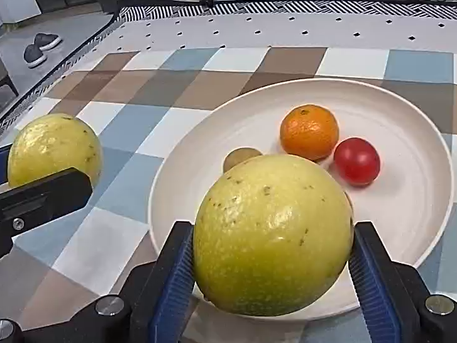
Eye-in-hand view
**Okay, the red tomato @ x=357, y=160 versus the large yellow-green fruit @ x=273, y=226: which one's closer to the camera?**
The large yellow-green fruit

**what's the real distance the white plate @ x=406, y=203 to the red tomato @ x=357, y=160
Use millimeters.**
42 mm

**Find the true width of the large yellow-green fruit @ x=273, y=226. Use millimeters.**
44 mm

